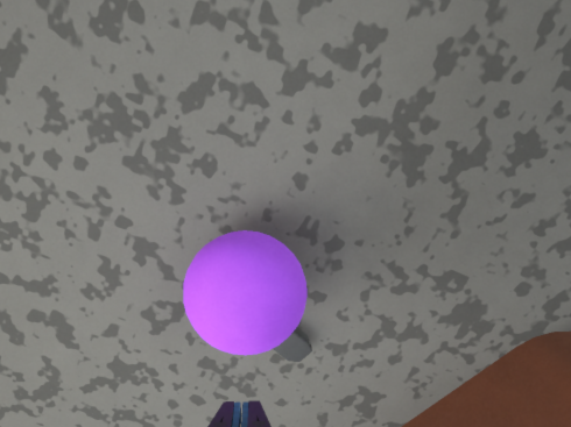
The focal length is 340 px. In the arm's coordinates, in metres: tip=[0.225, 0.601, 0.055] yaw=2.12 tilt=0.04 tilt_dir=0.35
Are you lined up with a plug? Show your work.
Plug: at (295, 347)
Spot straight below the gripper: (246, 354)
Error right in the image ≈ 0.025 m
Error up in the image ≈ -0.026 m, after correcting for the viewing angle (in raw pixels, the point is above the landing spot)
Image right, in the arm's axes = (cos(yaw), sin(yaw)) = (cos(2.12), sin(2.12)) = (-0.522, 0.853)
Image up, in the arm's axes = (-sin(yaw), cos(yaw)) = (-0.853, -0.522)
Move = error right × image right + error up × image up = 0.025 × (-0.522, 0.853) + (-0.026) × (-0.853, -0.522) = (0.009, 0.035) m
Target = tip + move = (0.225, 0.601) + (0.009, 0.035) = (0.234, 0.636) m
Length of the move = √(0.009² + 0.035²) = 0.036 m
Lined up (within 0.02 m)? 0.036 ≥ 0.02, so no
